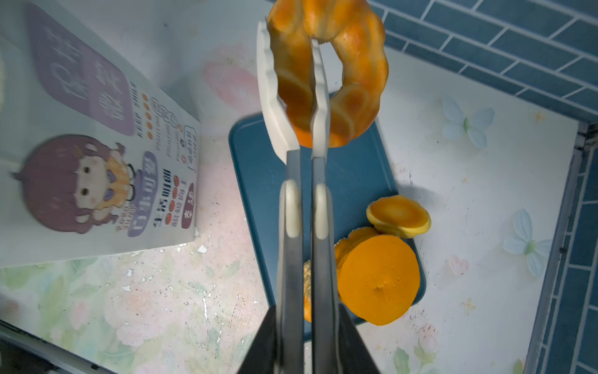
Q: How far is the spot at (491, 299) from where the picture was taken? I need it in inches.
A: 15.0 in
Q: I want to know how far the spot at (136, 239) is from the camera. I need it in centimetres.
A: 23.4 cm
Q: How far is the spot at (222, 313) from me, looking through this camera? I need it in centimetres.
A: 36.8 cm
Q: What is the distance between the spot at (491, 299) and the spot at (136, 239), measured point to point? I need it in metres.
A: 0.559 m
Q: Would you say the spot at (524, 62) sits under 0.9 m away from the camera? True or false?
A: true
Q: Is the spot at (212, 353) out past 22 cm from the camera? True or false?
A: true
